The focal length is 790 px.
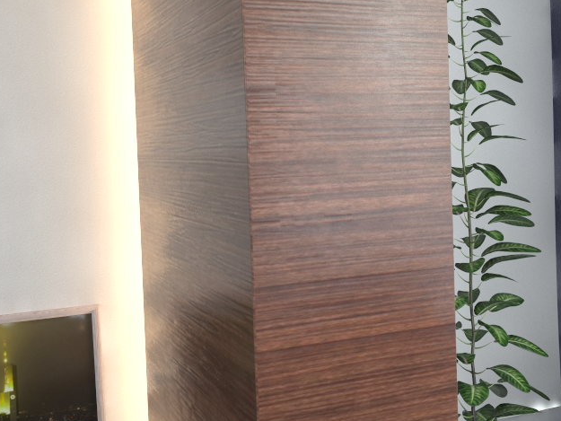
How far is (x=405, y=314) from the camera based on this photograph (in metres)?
1.65

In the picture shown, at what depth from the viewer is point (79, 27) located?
250cm

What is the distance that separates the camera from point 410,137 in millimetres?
1627

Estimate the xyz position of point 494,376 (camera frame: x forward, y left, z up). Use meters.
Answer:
(3.01, -0.82, -0.64)

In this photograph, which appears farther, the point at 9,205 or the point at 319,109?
the point at 9,205

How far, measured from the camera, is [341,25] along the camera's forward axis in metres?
1.55

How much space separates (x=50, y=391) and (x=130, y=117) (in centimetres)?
88

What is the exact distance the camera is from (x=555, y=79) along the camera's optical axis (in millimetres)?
3017

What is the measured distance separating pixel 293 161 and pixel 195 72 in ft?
1.35

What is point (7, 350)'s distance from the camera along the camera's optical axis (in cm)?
248

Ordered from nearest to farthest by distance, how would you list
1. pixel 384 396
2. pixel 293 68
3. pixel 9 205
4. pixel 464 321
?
pixel 293 68 → pixel 384 396 → pixel 9 205 → pixel 464 321

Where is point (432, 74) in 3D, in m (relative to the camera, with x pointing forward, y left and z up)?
(1.64, -0.32, 0.28)

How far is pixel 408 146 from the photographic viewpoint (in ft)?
5.33

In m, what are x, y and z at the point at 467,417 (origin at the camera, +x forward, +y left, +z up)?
(2.35, -0.55, -0.61)

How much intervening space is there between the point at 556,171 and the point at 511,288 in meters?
0.49

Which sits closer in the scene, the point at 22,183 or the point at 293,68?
the point at 293,68

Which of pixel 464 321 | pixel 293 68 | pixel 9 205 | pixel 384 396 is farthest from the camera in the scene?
pixel 464 321

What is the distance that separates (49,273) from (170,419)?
0.63 meters

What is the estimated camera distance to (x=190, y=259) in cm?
194

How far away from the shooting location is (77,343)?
2552 mm

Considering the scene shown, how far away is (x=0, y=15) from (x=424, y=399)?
5.51 ft

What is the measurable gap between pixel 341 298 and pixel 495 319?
159cm

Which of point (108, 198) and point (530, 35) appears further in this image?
point (530, 35)
